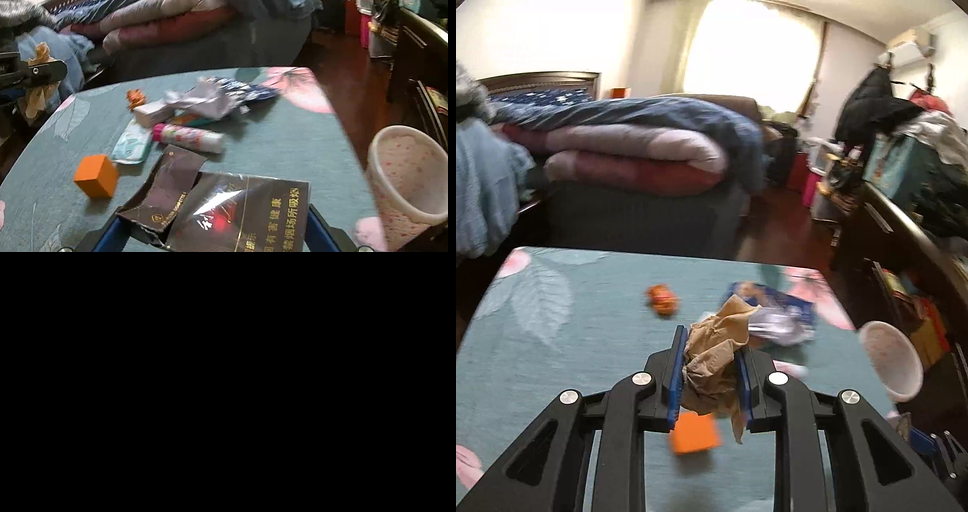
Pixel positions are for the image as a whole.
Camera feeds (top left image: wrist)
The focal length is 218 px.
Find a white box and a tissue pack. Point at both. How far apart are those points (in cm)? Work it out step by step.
White box: at (152, 113), depth ~ 26.9 cm
Tissue pack: at (133, 145), depth ~ 25.3 cm
Difference across the image ~ 4.6 cm
Depth difference = 26.9 - 25.3 = 1.6 cm
Total distance = sqrt(difference across the image**2 + depth difference**2) = sqrt(4.6**2 + 1.6**2) = 4.9 cm
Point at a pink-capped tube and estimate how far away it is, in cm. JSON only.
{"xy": [187, 137], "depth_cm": 24.0}
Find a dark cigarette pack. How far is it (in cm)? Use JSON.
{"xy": [230, 223], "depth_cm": 9.2}
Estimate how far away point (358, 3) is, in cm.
154.4
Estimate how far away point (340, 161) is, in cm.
20.6
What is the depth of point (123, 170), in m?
0.245
